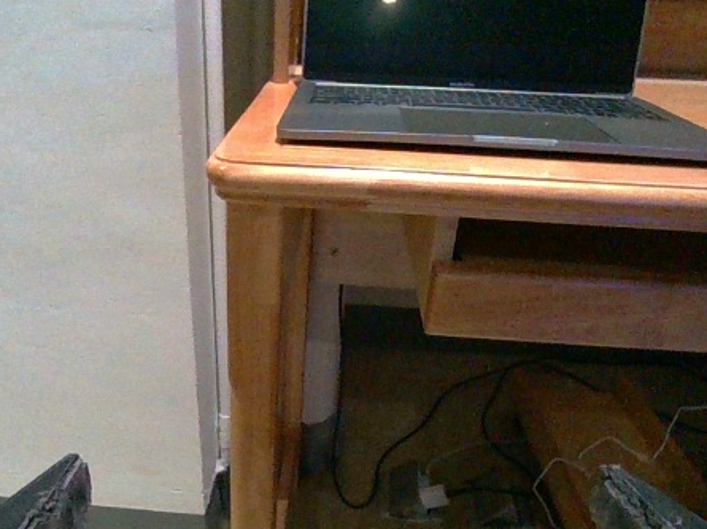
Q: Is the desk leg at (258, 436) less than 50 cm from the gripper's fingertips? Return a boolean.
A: True
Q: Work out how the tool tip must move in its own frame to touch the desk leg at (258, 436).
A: 2.8 cm to the left, 23.4 cm down and 31.5 cm forward
